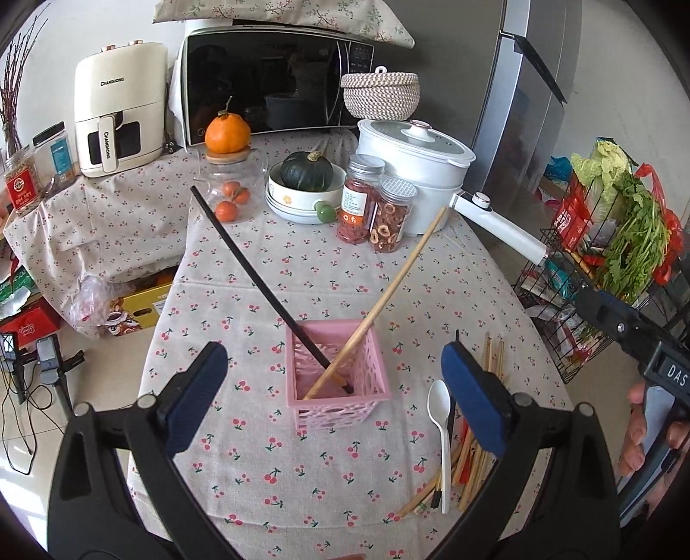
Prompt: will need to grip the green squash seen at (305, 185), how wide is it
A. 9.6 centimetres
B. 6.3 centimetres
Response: A

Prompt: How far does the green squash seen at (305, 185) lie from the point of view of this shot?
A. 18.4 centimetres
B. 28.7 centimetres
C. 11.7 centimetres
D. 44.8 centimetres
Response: D

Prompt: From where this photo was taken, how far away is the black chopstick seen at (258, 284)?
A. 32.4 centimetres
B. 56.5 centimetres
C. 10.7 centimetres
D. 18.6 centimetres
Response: D

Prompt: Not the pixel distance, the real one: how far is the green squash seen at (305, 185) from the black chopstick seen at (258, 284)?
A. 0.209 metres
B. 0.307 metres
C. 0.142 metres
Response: B

